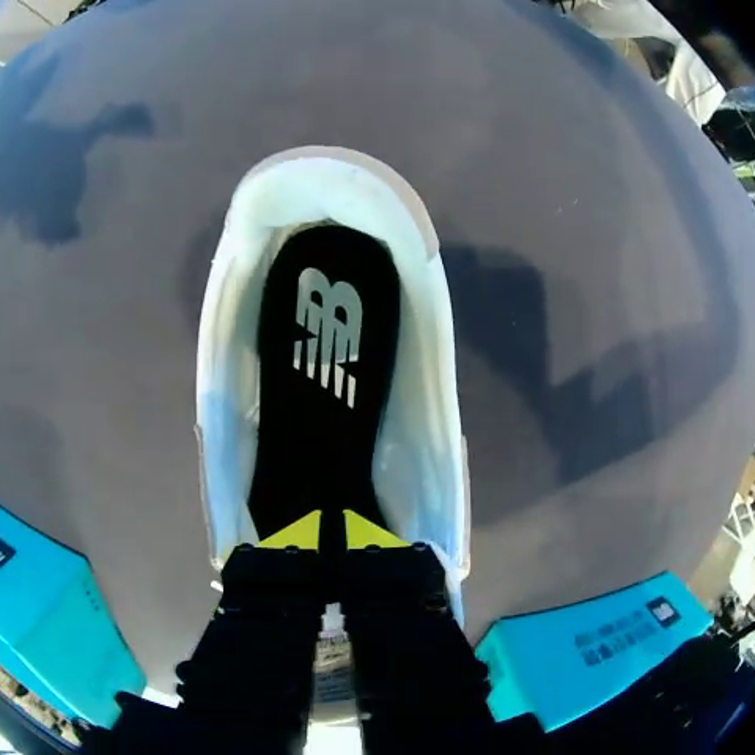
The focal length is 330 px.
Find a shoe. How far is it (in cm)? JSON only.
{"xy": [327, 401], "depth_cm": 14.6}
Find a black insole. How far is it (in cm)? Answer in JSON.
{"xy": [331, 291], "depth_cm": 13.4}
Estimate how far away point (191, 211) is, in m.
0.168
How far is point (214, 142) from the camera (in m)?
0.158
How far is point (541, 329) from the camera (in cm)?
18.0
